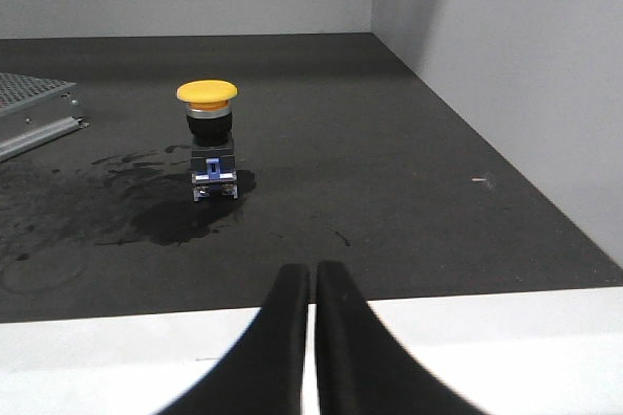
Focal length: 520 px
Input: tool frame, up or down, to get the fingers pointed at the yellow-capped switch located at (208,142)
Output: Down.
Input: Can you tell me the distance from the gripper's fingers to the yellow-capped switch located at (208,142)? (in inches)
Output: Roughly 9.3 inches.
